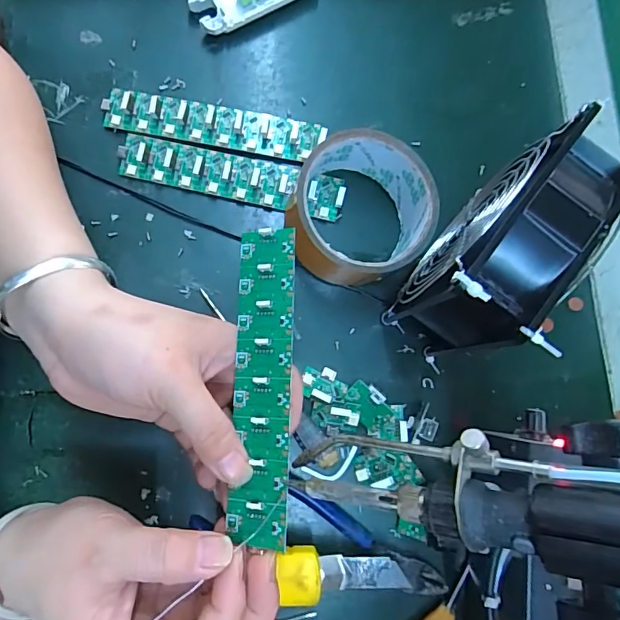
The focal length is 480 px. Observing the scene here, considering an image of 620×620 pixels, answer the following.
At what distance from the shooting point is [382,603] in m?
0.301

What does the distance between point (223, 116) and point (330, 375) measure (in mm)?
198

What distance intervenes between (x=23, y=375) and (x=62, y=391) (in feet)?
0.281

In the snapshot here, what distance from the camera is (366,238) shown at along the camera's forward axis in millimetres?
352

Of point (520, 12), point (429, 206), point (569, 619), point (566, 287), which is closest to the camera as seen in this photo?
point (569, 619)

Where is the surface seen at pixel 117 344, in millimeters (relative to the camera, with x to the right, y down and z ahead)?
(-89, 16, 216)

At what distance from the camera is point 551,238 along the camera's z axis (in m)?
0.230

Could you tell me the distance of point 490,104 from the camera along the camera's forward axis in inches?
14.47

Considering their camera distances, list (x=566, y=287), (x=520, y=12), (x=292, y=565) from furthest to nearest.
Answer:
(x=520, y=12)
(x=292, y=565)
(x=566, y=287)

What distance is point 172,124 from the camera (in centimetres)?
33.4

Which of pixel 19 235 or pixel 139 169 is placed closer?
pixel 19 235

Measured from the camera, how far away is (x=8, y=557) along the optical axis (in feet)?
0.740

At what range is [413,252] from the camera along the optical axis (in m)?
0.299

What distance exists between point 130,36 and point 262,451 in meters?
0.317

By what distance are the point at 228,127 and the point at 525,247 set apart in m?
0.218

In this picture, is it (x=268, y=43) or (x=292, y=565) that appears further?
(x=268, y=43)

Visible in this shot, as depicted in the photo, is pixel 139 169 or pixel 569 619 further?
pixel 139 169

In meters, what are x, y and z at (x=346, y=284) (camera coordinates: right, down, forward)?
(0.024, -0.018, 0.336)

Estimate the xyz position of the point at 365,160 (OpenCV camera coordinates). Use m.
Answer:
(0.036, -0.101, 0.328)

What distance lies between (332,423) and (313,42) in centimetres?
28.0

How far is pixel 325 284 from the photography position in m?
0.334

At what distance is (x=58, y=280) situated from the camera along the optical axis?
0.231 metres

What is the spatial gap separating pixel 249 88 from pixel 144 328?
0.720 ft
